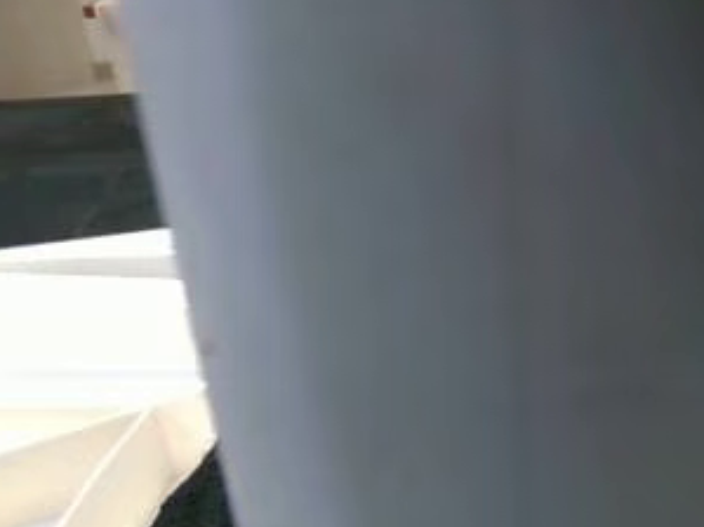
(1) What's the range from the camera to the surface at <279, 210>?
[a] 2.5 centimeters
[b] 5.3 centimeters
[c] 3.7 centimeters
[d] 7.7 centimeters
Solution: [b]
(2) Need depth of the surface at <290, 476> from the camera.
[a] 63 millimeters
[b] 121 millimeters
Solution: [a]
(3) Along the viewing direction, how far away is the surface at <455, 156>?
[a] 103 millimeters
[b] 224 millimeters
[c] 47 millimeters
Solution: [c]
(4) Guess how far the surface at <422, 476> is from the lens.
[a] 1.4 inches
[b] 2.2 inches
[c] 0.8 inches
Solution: [b]
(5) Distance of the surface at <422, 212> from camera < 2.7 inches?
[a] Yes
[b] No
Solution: [a]
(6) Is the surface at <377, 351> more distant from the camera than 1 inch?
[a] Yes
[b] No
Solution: [a]
